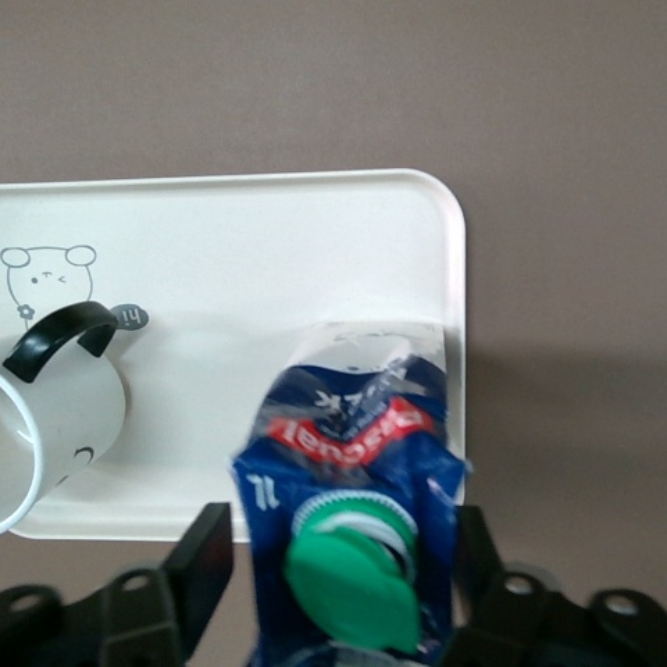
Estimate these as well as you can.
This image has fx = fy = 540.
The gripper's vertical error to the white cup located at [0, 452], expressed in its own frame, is 2.6 centimetres down.
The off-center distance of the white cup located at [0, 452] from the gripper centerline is 21.3 centimetres left.
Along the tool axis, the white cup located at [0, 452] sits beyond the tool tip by 15.0 centimetres.
